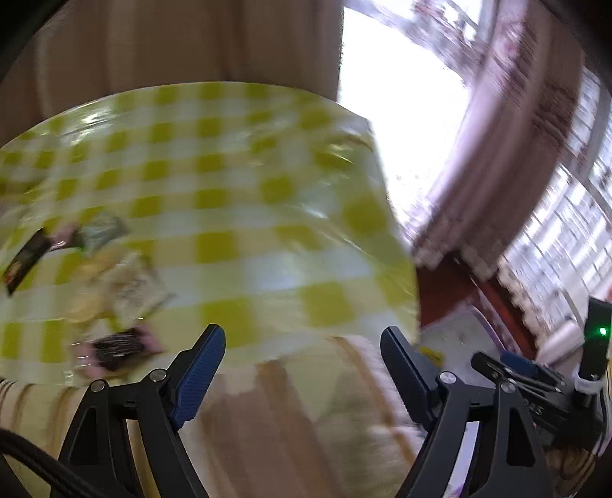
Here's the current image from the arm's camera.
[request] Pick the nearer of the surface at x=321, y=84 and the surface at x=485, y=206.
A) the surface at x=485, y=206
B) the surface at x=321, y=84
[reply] B
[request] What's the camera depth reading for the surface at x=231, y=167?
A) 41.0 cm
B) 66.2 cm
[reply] A
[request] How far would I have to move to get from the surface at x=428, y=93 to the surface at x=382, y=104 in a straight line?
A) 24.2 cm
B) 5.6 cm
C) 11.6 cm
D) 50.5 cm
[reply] A
